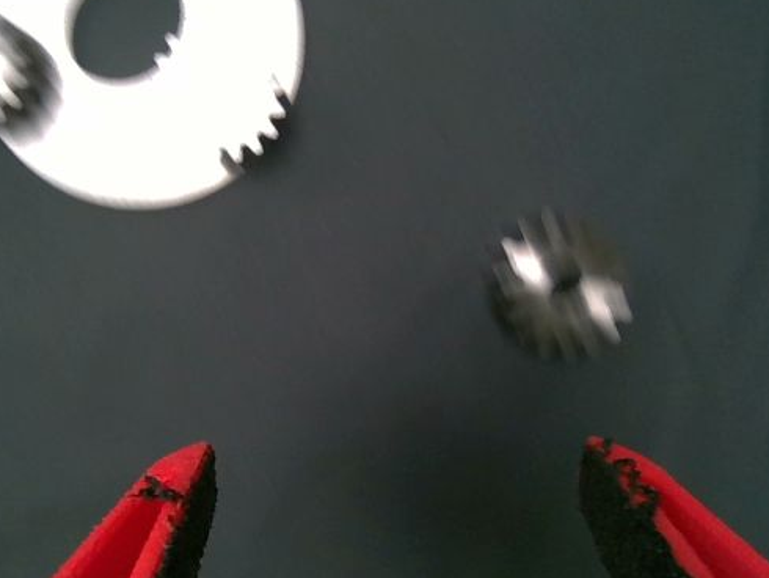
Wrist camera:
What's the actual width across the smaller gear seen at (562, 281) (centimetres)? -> It measures about 5 cm.
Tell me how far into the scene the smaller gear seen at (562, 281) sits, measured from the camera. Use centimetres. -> 23 cm from the camera.
